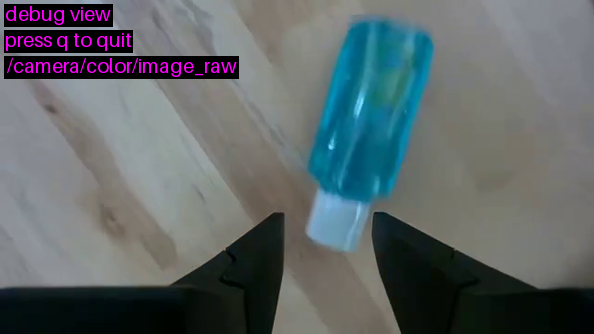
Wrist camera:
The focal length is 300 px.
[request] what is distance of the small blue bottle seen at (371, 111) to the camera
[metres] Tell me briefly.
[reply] The depth is 0.113 m.
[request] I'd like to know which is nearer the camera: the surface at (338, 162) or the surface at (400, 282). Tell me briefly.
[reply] It's the surface at (400, 282).
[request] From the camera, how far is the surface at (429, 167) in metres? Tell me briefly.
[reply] About 0.138 m.
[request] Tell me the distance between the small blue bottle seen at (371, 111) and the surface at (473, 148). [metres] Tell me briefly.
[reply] Roughly 0.060 m in a straight line.
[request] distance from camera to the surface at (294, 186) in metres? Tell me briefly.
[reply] Looks like 0.135 m.
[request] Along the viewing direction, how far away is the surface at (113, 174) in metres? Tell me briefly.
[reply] 0.132 m from the camera.
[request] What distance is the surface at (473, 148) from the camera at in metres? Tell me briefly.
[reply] Around 0.138 m.
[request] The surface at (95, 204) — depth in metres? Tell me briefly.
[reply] About 0.132 m from the camera.
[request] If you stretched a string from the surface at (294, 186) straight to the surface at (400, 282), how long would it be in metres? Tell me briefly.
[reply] roughly 0.065 m
